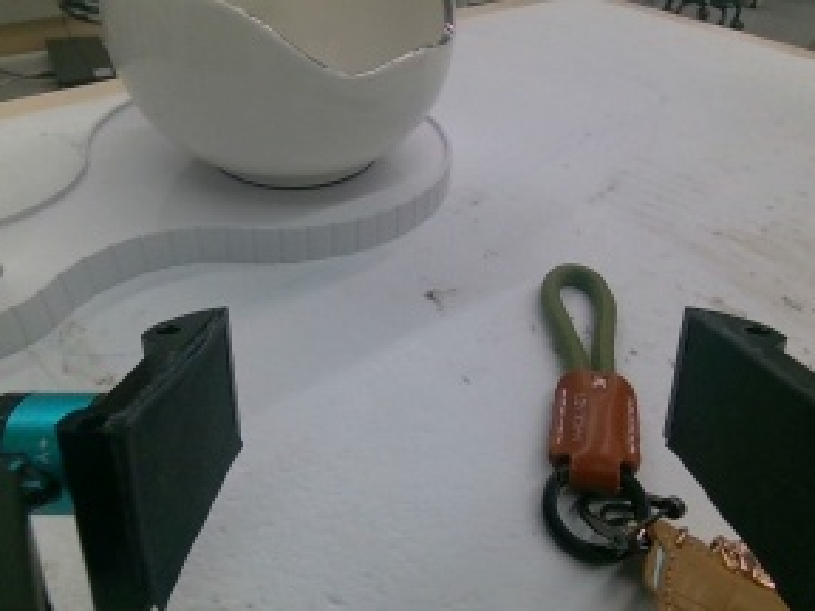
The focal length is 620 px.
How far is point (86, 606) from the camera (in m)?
0.135
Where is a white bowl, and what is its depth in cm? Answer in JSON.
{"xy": [287, 86], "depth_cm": 20.0}
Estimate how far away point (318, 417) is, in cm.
18.1
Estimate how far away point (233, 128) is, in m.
0.214
